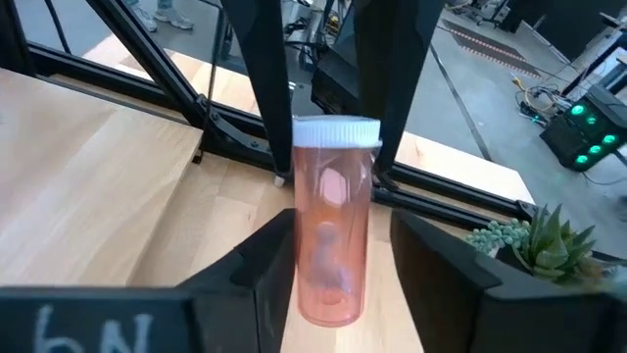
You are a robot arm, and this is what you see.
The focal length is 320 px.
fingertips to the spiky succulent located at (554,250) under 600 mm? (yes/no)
Yes
